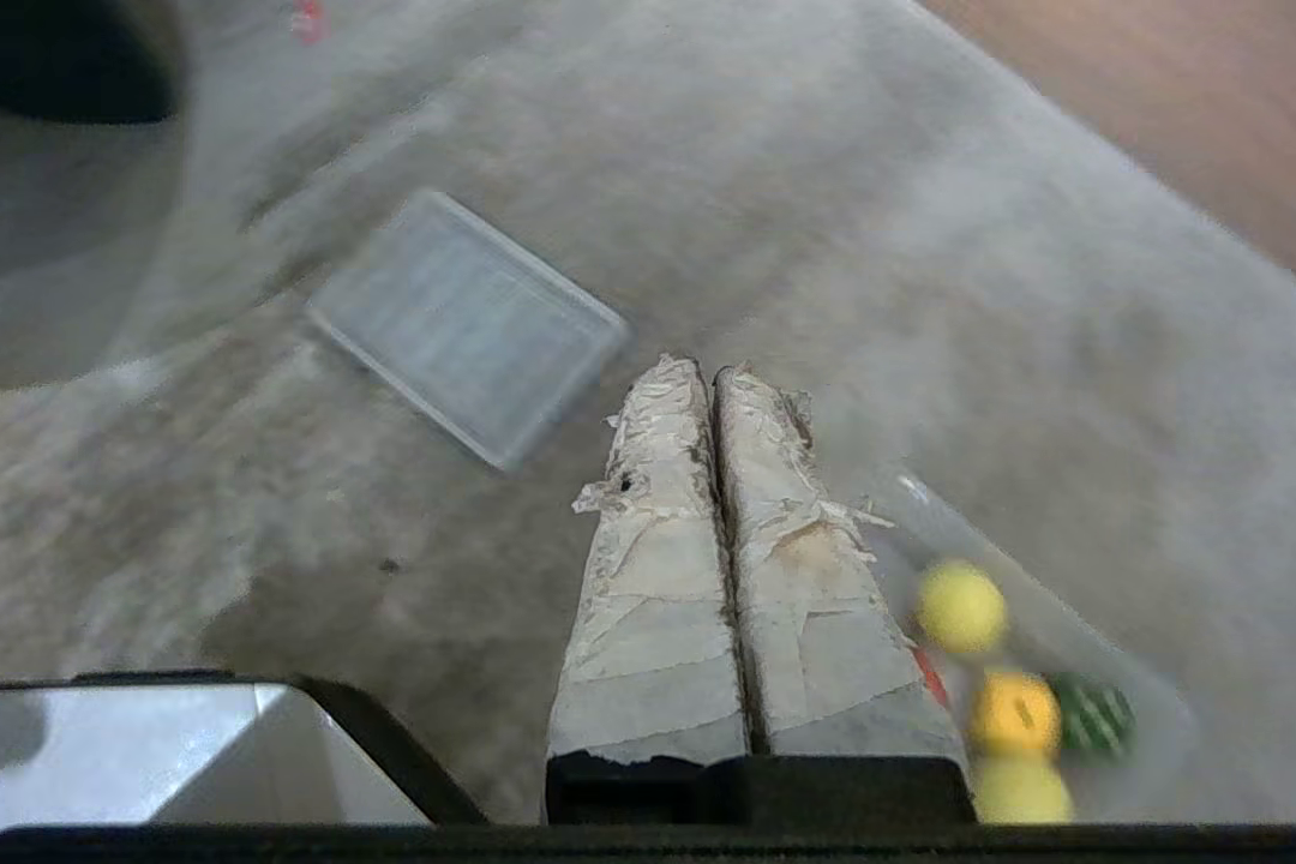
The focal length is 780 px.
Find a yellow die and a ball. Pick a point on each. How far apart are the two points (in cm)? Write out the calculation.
Yellow die: at (1017, 714), depth ≈ 55.3 cm
Ball: at (959, 609), depth ≈ 57.6 cm
Difference in the image plane ≈ 7.8 cm
Depth difference = 57.6 - 55.3 = 2.3 cm
Total distance = √(difference in the image plane² + depth difference²) = √(7.8² + 2.3²) = 8.1 cm
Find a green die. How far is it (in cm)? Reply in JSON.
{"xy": [1096, 717], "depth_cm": 54.8}
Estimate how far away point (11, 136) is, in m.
0.89
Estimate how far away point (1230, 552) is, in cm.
62.9
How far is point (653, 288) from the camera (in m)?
0.75
